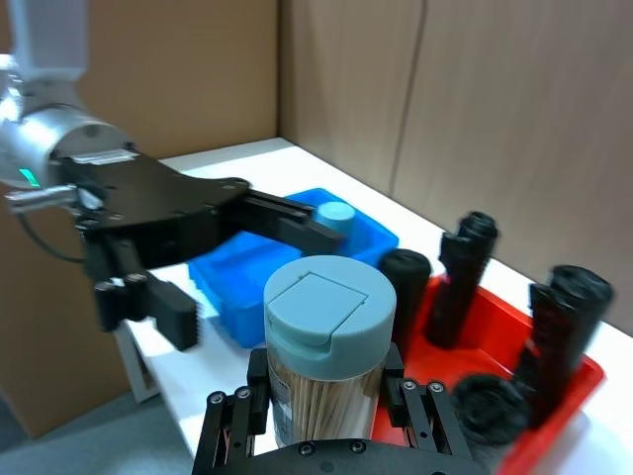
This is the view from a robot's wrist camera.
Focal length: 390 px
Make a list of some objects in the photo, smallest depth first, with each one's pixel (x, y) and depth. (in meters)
- light blue cap: [328, 318]; 0.106 m
- black round lid: [490, 411]; 0.204 m
- black bottle: [567, 311]; 0.297 m
- black bottle: [408, 271]; 0.297 m
- black round lid: [577, 287]; 0.298 m
- black round lid: [397, 264]; 0.301 m
- black round lid: [475, 225]; 0.374 m
- black bottle: [465, 254]; 0.376 m
- red plastic tray: [492, 339]; 0.430 m
- light blue cap: [338, 217]; 0.510 m
- blue plastic tray: [233, 276]; 0.522 m

